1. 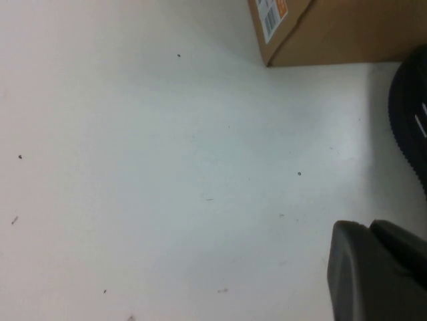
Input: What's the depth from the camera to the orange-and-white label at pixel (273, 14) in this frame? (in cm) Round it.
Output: 38 cm
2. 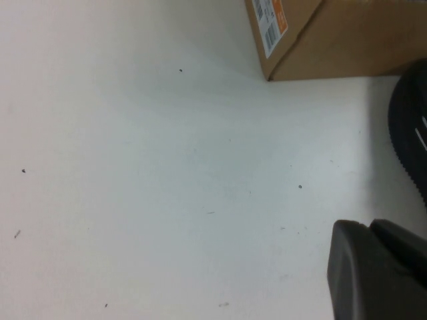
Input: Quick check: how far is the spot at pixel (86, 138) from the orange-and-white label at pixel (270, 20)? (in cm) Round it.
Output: 20 cm
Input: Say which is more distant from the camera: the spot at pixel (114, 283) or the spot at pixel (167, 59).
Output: The spot at pixel (167, 59)
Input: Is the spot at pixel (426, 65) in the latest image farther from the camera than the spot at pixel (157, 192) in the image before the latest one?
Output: Yes
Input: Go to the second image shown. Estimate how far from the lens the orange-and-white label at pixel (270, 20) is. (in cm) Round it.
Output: 39 cm
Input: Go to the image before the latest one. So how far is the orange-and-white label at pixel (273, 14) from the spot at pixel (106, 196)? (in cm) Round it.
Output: 22 cm
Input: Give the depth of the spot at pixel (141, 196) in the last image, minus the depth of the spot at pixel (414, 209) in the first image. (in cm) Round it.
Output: -6 cm
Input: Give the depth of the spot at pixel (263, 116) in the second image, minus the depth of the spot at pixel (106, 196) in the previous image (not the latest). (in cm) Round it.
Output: 7 cm
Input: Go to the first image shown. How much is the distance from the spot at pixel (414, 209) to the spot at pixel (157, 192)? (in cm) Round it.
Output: 26 cm
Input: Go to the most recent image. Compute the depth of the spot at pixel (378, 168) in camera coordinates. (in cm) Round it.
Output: 42 cm
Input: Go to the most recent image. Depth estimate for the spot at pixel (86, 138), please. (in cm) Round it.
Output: 35 cm
